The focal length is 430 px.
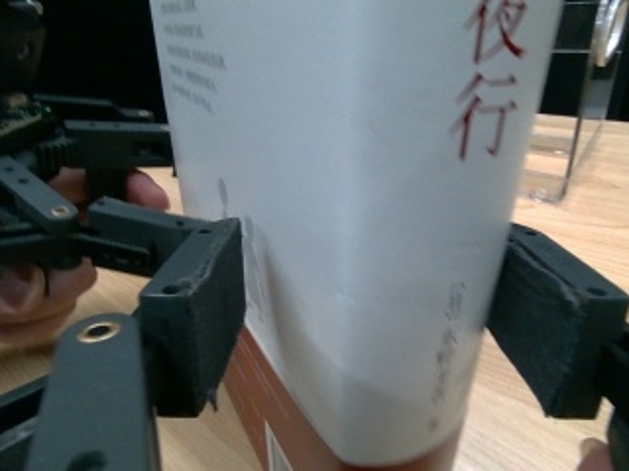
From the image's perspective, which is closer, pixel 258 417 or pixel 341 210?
pixel 341 210

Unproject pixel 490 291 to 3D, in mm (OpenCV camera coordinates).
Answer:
(33, 11, 79)

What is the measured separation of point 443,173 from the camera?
6.2 cm

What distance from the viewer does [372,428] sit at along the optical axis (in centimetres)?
8.1

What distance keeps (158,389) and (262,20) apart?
6.4 centimetres

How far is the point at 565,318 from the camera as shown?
70 millimetres

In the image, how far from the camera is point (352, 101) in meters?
0.058

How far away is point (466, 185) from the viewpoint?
0.064 m

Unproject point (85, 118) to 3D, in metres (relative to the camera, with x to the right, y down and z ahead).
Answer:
(-0.107, -0.055, 0.202)

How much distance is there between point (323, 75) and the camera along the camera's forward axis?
6.2cm

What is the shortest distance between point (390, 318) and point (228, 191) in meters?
0.066

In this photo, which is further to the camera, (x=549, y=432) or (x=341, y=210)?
(x=549, y=432)

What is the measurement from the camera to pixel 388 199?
6.3 centimetres

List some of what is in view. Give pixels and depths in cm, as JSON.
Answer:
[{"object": "book", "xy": [354, 197], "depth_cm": 6.4}]

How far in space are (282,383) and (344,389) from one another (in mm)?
40

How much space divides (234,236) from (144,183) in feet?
0.425

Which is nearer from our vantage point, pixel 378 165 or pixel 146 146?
pixel 378 165

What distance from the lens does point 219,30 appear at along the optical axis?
9.2 centimetres
